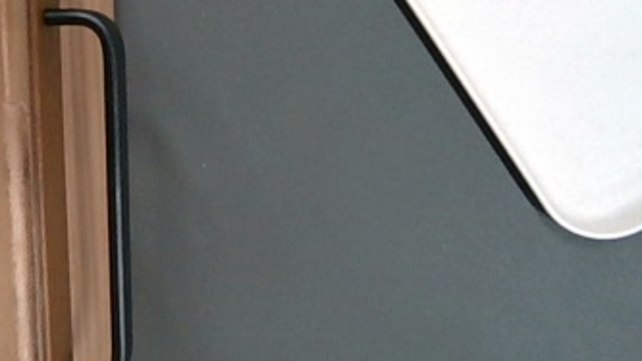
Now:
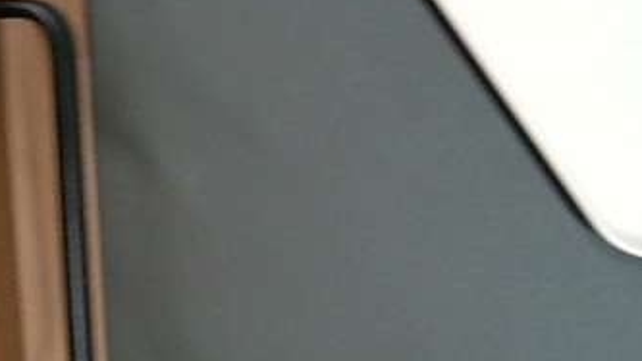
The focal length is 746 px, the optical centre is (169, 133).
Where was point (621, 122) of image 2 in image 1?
[571, 122]
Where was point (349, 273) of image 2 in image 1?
[339, 248]
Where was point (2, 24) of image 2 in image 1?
[63, 29]
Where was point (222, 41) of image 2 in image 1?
[233, 46]
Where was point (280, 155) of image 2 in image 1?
[281, 145]
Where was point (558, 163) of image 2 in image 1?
[517, 155]
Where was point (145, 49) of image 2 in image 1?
[166, 51]
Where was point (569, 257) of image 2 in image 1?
[526, 236]
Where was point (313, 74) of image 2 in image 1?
[311, 76]
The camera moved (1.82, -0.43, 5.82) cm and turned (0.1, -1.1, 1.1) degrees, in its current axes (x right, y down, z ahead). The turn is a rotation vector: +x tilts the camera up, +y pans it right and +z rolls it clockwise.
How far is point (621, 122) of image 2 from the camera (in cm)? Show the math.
In image 1: (571, 122)
Lens distortion: small
Without the rotation = (571, 122) rotated by (-0.1, 1.1, -1.1) degrees = (589, 115)
Disparity in x = 589 - 621 = -32 px
Pixels from centre = 589 - 169 = 420 px
Depth = (focal length × move right - pixels from centre × move ahead) / disparity = (746 × 1.82 - 420 × 5.82) / (-32) = (1357.72 - 2444.4) / (-32) = -1086.68 / (-32) = 34.0 cm
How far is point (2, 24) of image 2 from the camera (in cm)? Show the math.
In image 1: (63, 29)
Lens distortion: small
Without the rotation = (63, 29) rotated by (-0.1, 1.1, -1.1) degrees = (76, 33)
Disparity in x = 76 - 2 = 74 px
Pixels from centre = 76 - 169 = -93 px
Depth = (focal length × move right - pixels from centre × move ahead) / disparity = (746 × 1.82 - (-93) × 5.82) / 74 = (1357.72 - (-541.26)) / 74 = 1898.98 / 74 = 25.7 cm
